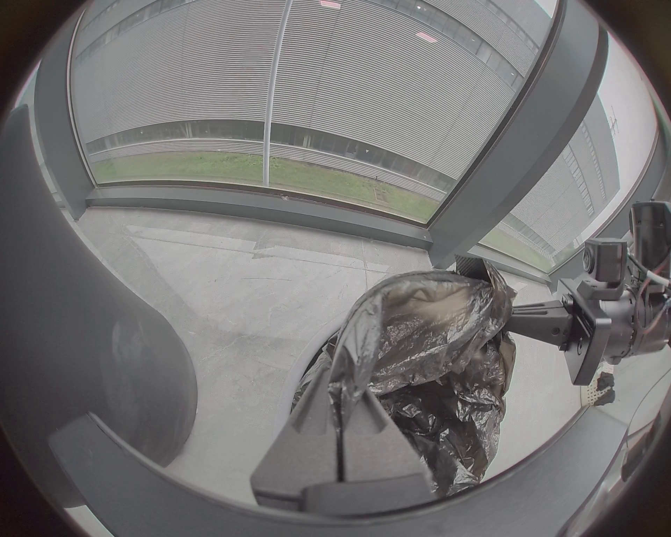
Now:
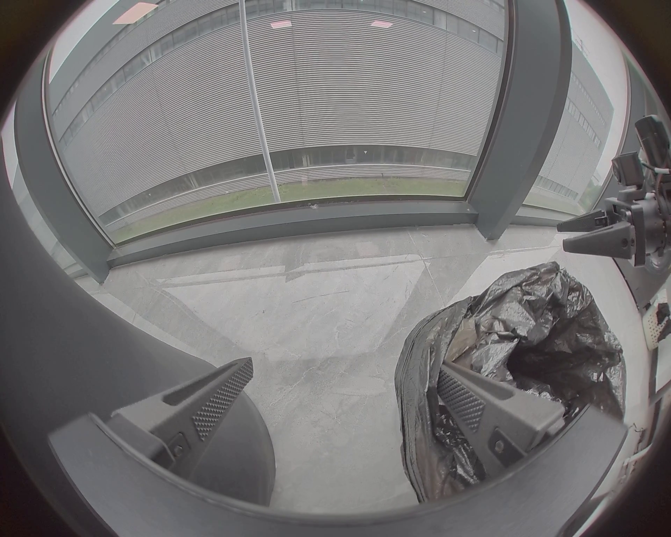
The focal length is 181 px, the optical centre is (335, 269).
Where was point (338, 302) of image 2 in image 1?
[279, 287]
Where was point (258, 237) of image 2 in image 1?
[228, 212]
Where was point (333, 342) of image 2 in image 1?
[265, 320]
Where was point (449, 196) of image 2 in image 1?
[412, 220]
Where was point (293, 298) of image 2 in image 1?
[243, 275]
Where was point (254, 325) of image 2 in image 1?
[204, 290]
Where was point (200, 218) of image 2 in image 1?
[182, 180]
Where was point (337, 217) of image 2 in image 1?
[301, 213]
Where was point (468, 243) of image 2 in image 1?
[414, 265]
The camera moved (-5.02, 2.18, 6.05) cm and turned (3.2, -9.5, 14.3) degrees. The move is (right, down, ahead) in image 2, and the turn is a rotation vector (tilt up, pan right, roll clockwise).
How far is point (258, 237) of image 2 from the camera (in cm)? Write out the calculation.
Same point in image 1: (228, 212)
Lens distortion: too large to triangulate
Depth ≈ 47.8 cm
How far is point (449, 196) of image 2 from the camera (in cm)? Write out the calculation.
Same point in image 1: (412, 220)
Lens distortion: too large to triangulate
Depth ≈ 52.2 cm
